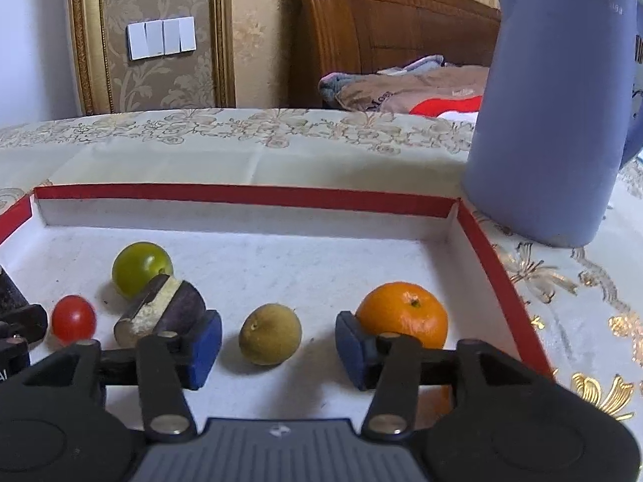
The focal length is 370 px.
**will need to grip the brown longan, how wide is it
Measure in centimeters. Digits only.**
2.8

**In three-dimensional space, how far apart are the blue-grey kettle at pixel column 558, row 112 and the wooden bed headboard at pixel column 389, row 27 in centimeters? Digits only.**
119.1

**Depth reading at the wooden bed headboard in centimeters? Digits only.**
118.4

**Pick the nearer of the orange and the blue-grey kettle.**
orange

